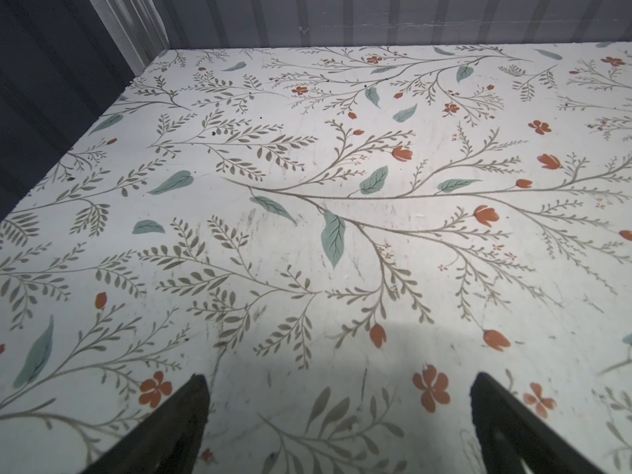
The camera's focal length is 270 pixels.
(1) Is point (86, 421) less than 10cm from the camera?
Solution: no
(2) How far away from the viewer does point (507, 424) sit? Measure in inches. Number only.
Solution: 2.8
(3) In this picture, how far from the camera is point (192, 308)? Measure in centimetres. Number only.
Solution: 15.2
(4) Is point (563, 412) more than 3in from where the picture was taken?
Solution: yes
